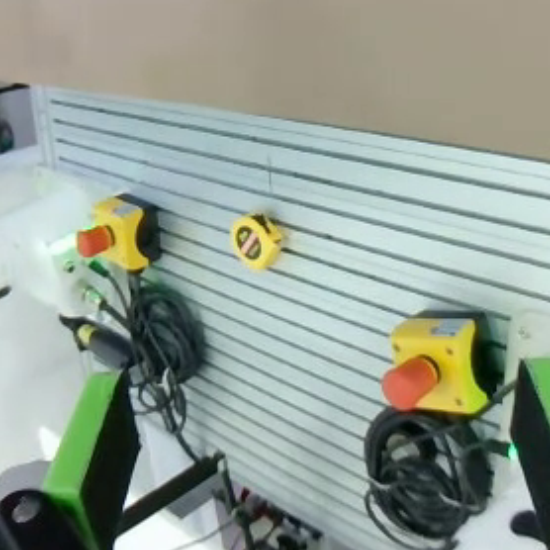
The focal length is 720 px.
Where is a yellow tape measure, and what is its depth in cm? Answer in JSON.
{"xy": [258, 240], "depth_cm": 78.7}
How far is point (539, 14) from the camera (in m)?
0.382
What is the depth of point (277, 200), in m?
0.770
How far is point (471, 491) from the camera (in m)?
0.656
